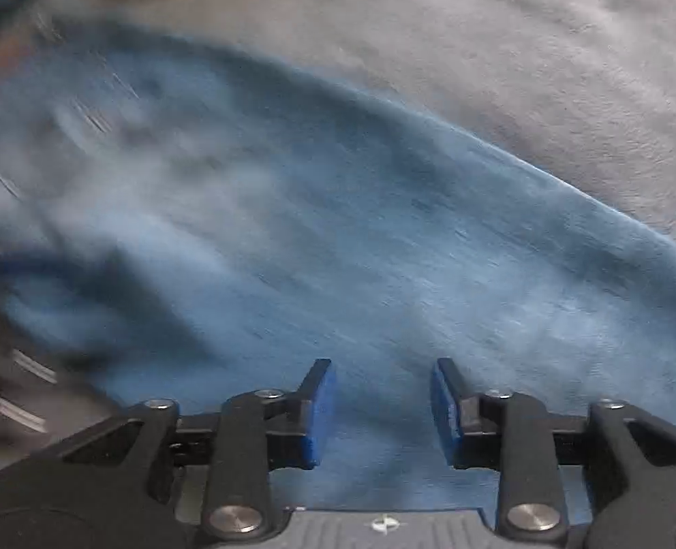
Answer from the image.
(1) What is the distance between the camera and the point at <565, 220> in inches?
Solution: Around 8 inches
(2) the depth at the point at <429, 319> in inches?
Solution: Around 8 inches
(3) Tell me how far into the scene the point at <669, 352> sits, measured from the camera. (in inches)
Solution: Around 7 inches
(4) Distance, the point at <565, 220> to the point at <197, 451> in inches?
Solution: Around 7 inches
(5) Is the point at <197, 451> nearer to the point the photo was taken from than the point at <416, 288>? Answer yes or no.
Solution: Yes
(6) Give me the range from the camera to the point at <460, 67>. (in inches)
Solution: Around 11 inches
